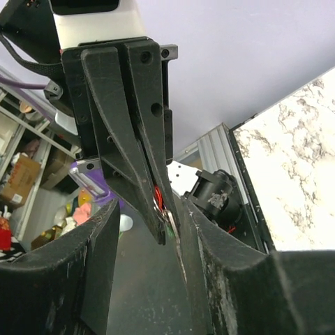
Within 3 centimetres, is the end effector aimed at the keys located at (163,209)? (Y/N)
Y
